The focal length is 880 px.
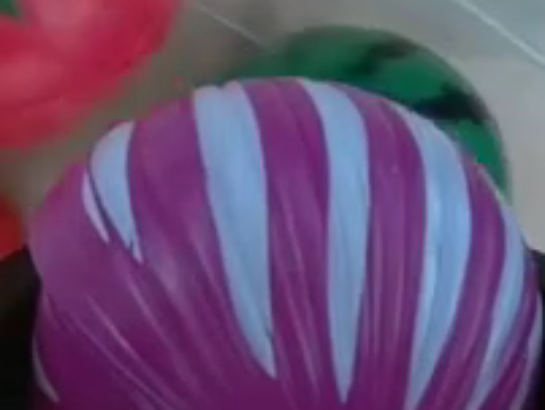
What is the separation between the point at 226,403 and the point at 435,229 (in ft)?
0.08

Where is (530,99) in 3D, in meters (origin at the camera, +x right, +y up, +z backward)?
(0.063, 0.027, -0.222)

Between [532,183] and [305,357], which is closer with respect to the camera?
[305,357]

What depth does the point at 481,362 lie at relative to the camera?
0.09 m

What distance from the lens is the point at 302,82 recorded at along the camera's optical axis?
0.09 m

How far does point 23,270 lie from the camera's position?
9.5cm

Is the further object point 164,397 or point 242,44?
point 242,44

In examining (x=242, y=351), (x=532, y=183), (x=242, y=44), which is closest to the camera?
(x=242, y=351)

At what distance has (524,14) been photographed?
0.706ft

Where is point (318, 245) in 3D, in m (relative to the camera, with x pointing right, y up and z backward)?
(0.004, -0.004, -0.081)

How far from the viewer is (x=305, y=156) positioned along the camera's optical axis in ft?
0.28

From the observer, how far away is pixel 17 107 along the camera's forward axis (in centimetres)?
13.7

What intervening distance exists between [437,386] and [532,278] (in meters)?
0.02

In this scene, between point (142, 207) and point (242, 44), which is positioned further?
point (242, 44)

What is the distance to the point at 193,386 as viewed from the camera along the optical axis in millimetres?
81

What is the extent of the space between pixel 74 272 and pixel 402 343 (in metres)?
0.03

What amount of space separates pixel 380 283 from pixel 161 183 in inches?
0.89

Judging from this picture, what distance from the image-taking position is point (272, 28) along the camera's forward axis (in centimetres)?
19.2

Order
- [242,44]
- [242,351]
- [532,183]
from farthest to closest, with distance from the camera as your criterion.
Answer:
[532,183] > [242,44] > [242,351]

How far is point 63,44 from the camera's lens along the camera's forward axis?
0.13m

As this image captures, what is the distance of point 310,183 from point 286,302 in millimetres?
11

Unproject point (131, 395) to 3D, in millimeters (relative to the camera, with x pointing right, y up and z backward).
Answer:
(-13, -17, -82)
